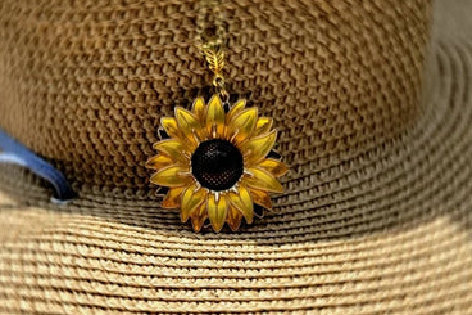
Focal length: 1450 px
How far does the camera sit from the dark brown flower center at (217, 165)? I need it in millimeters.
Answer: Roughly 430 mm
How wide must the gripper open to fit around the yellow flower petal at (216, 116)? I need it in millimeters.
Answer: Roughly 5 mm
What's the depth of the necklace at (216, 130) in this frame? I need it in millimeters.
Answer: Roughly 426 mm
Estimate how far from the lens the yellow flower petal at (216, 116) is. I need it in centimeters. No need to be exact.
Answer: Roughly 42 cm
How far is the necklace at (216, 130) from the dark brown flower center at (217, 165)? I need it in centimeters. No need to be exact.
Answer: Roughly 1 cm
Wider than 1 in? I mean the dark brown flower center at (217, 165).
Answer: No
